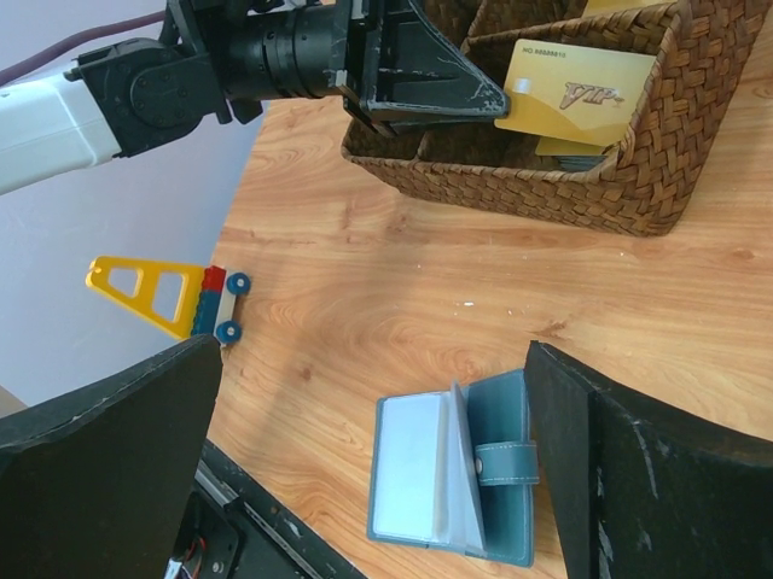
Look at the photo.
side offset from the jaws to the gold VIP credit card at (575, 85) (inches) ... 4.3 to the right
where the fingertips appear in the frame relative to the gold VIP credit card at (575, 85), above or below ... below
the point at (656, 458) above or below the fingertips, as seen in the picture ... below
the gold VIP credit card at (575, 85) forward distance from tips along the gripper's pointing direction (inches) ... 7.5
